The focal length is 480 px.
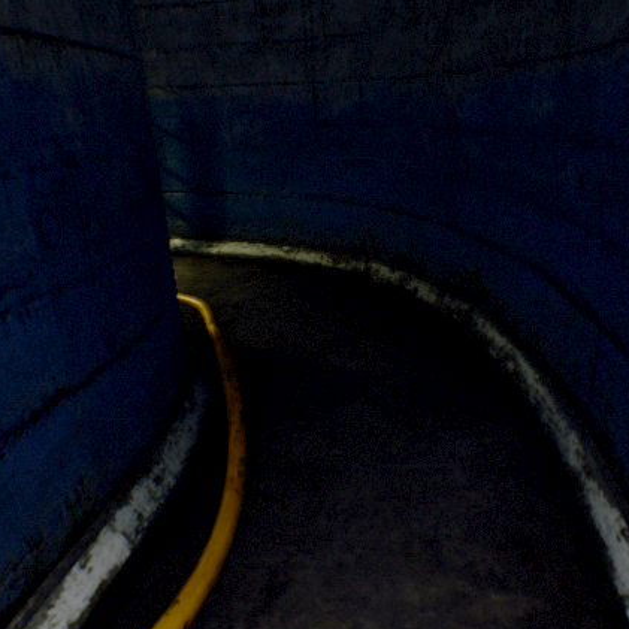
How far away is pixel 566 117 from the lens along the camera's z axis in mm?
1824

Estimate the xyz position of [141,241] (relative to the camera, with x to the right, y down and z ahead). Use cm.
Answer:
(-64, -29, 187)

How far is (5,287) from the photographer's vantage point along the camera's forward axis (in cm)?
127

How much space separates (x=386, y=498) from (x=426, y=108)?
2470 millimetres

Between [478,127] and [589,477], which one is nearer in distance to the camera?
[589,477]

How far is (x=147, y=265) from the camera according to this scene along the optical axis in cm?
193

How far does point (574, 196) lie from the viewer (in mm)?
1812

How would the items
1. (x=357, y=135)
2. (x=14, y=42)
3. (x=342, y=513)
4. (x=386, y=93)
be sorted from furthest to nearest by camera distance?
(x=357, y=135) → (x=386, y=93) → (x=342, y=513) → (x=14, y=42)

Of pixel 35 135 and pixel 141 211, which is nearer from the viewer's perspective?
pixel 35 135

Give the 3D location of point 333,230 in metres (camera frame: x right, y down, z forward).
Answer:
(0.19, -0.77, 4.24)

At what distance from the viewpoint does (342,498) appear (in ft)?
6.21

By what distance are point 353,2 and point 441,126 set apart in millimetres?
1255

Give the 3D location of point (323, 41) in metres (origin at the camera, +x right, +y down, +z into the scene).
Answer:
(0.08, -2.20, 3.62)

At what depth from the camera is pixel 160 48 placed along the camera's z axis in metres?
4.28

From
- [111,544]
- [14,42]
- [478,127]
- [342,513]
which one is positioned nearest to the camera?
[14,42]

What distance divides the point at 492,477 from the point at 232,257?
3487 millimetres

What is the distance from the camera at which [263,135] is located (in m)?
4.27

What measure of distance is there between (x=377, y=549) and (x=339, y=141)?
3.11 m

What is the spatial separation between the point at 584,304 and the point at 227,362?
1.84m

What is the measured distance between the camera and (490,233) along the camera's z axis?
2.71 m

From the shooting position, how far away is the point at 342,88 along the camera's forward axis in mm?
3651

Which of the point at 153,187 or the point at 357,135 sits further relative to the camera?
the point at 357,135

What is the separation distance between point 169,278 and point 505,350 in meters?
1.79
